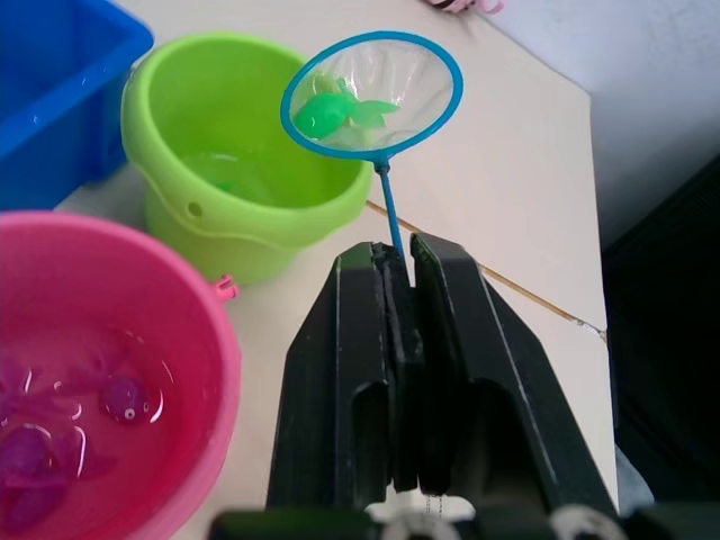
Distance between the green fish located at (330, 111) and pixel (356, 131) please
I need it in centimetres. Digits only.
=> 1.6
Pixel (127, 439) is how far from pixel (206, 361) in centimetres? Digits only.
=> 6.3
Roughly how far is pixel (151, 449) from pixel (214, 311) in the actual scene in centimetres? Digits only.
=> 8.1
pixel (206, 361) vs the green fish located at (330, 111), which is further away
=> green fish located at (330, 111)
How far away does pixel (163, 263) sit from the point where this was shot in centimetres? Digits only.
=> 15.0
